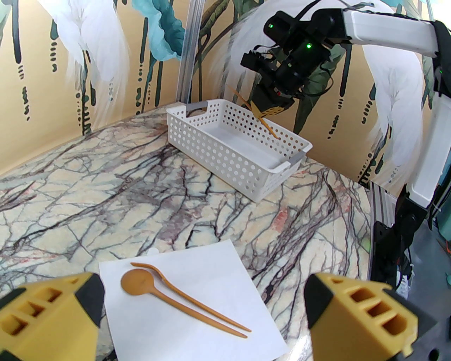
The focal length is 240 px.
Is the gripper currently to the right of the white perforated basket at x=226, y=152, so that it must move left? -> No.
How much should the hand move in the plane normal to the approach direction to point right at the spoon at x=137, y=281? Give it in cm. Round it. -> The in-plane displacement from the gripper axis to the spoon at x=137, y=281 amounts to 7 centimeters left and 16 centimeters down.
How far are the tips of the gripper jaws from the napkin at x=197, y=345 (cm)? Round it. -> approx 20 centimeters
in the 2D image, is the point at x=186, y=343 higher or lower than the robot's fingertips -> In the 2D image, the point at x=186, y=343 appears lower than the robot's fingertips.
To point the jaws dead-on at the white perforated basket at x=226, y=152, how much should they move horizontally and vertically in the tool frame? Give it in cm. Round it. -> Move the gripper 6 centimeters right and 8 centimeters down.
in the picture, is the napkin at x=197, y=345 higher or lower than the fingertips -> The napkin at x=197, y=345 is lower in the picture.
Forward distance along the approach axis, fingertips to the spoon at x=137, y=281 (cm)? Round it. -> Close to 12 centimeters.
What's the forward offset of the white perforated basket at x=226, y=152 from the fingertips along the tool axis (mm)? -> Something like 343 millimeters.
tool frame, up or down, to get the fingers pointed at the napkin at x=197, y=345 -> For pointing at the napkin at x=197, y=345, the required vertical shift in the end effector's frame is down.
